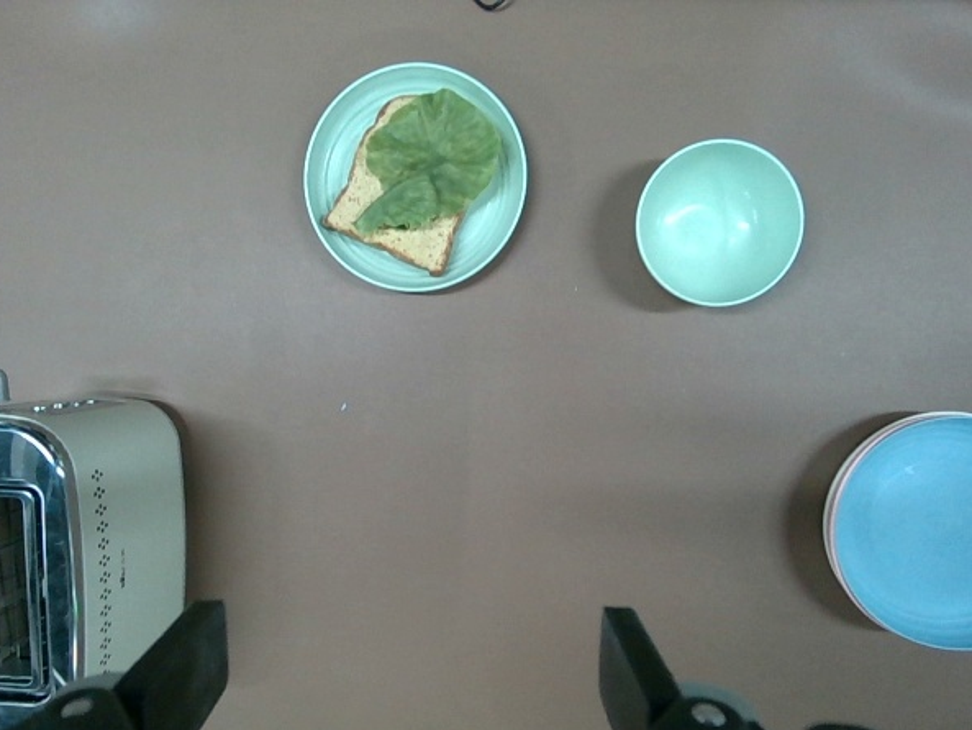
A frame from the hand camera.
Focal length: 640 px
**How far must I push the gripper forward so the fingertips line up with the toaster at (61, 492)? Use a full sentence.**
The approach-axis offset between the TCP and the toaster at (61, 492) is 0.281 meters.

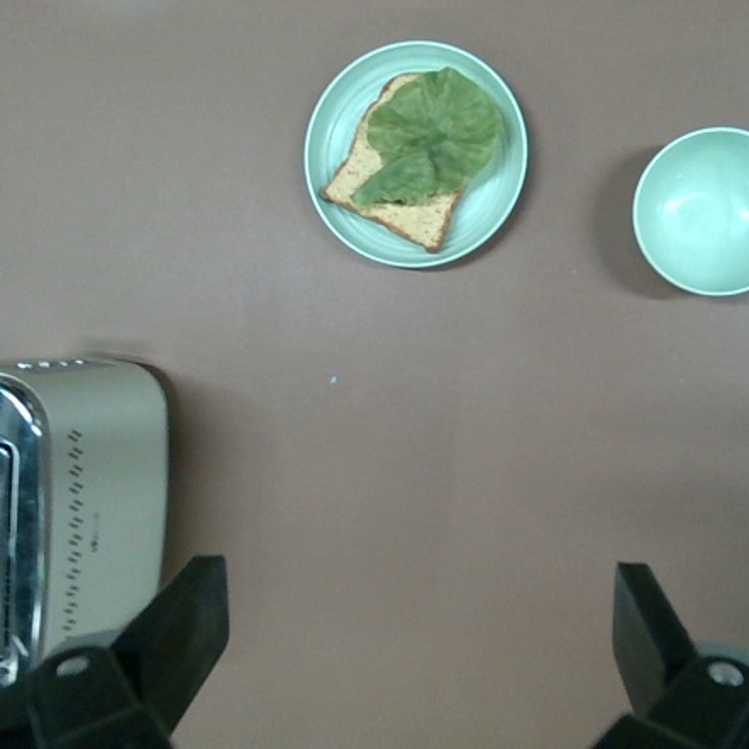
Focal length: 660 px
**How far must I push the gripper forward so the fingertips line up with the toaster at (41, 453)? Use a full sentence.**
The approach-axis offset between the TCP and the toaster at (41, 453) is 0.294 meters.

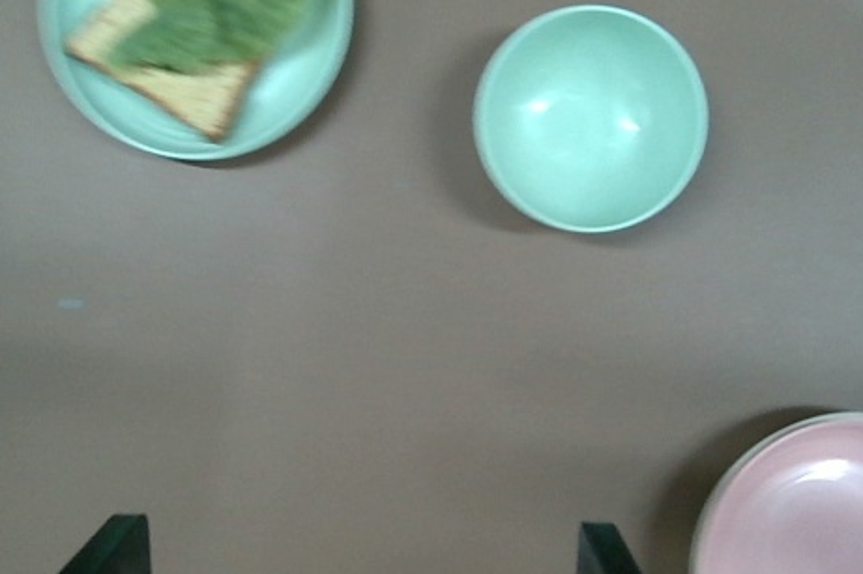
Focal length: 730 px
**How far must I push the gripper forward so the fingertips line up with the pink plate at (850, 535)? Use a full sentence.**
The approach-axis offset between the TCP and the pink plate at (850, 535) is 0.295 meters.

